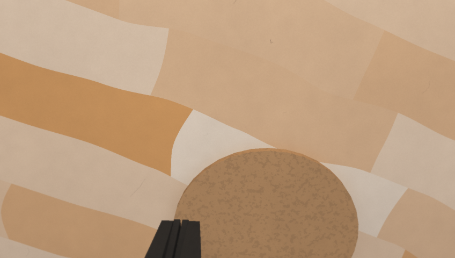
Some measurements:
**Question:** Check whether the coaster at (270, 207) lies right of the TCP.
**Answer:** yes

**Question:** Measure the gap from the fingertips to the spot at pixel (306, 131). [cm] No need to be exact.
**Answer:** 8 cm

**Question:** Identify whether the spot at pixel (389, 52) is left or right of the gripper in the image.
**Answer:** right

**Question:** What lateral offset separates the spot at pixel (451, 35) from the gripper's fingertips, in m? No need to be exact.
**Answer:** right: 0.12 m

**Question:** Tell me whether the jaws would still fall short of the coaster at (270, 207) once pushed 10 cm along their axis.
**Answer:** no

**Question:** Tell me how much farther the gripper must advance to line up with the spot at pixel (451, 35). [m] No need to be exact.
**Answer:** 0.07 m

